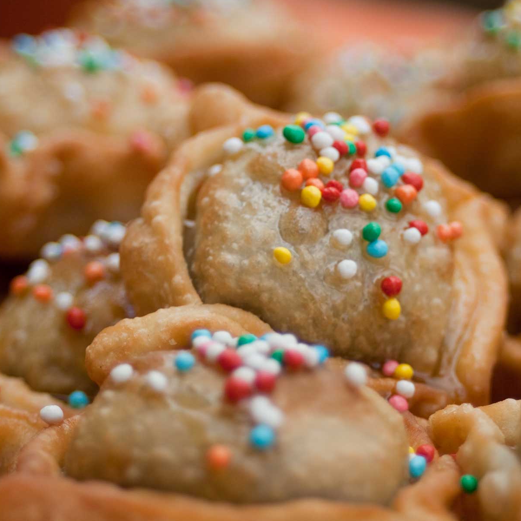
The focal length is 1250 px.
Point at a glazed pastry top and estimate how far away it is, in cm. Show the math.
Position in the image: (241, 426)
Edges: (84, 415), (407, 436)
Size in the image = √((407 − 84)² + (436 − 415)²) = 324 px
True size ≈ 3.2 cm
Depth = focal length × true size / size in the image = 1250 × 3.2 / 324 = 12.3 cm
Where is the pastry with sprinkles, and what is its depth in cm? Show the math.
Position in the image: (326, 241)
Edges: (153, 183), (505, 300)
Size in the image = √((505 − 153)² + (300 − 183)²) = 371 px
True size ≈ 4.4 cm
Depth = focal length × true size / size in the image = 1250 × 4.4 / 371 = 14.8 cm
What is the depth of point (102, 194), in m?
0.179
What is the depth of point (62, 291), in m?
0.158
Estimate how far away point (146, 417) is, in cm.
12.4
